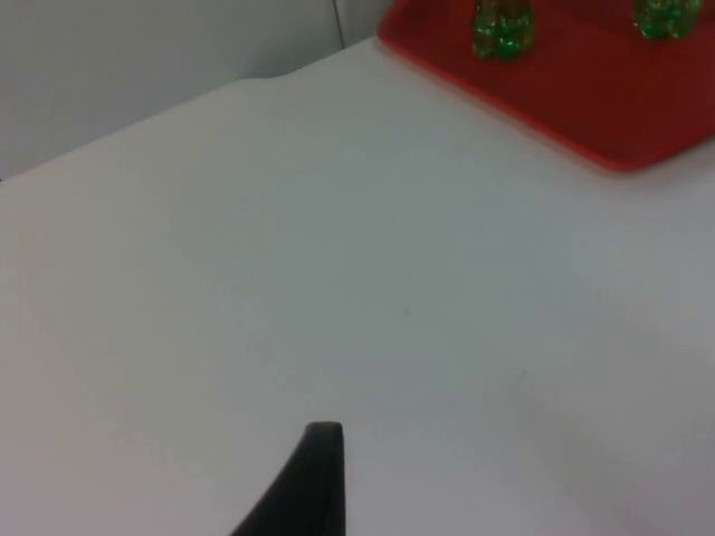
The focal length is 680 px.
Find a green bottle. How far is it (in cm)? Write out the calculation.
Position in the image: (503, 22)
Edge pixels: (472, 29), (532, 29)
Apparent size = 532 − 472 = 60 px
Actual size ≈ 5.9 cm
Distance = focal length × actual size ÷ apparent size = 680 × 5.9 ÷ 60 = 66.9 cm
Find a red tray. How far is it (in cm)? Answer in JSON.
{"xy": [627, 99], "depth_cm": 61.9}
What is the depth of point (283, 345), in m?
0.50
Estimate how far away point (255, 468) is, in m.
0.44
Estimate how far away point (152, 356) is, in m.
0.52
